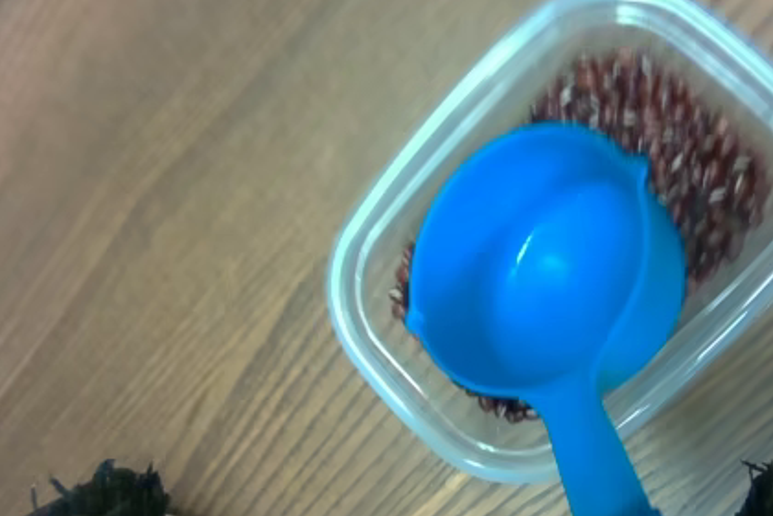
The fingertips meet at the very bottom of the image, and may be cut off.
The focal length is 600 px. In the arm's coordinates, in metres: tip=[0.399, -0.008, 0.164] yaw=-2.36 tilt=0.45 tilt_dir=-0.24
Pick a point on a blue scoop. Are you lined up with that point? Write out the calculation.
Blue scoop: at (499, 334)
Where the gripper would land: (554, 349)
Gap right in the image ≈ -0.013 m
Gap up in the image ≈ 0.014 m
Image right, in the arm's axes = (cos(yaw), sin(yaw)) = (cos(-2.36), sin(-2.36)) = (-0.710, -0.704)
Image up, in the arm's axes = (-sin(yaw), cos(yaw)) = (0.704, -0.710)
Move = gap right × image right + gap up × image up = -0.013 × (-0.710, -0.704) + 0.014 × (0.704, -0.710) = (0.019, -0.001) m
Goal = tip + move = (0.399, -0.008) + (0.019, -0.001) = (0.418, -0.009) m
Length of the move = √(0.019² + (-0.001)²) = 0.019 m
Lined up (within 0.02 m)? 0.019 < 0.02, so yes
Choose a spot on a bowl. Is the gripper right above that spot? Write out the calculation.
Bowl: at (621, 11)
Where the gripper would land: (554, 349)
Gap right in the image ≈ 0.025 m
Gap up in the image ≈ 0.117 m
Image right, in the arm's axes = (cos(yaw), sin(yaw)) = (cos(-2.36), sin(-2.36)) = (-0.710, -0.704)
Image up, in the arm's axes = (-sin(yaw), cos(yaw)) = (0.704, -0.710)
Move = gap right × image right + gap up × image up = 0.025 × (-0.710, -0.704) + 0.117 × (0.704, -0.710) = (0.065, -0.101) m
Goal = tip + move = (0.399, -0.008) + (0.065, -0.101) = (0.464, -0.109) m
Length of the move = √(0.065² + (-0.101)²) = 0.120 m
Lined up (within 0.02 m)? 0.120 ≥ 0.02, so no
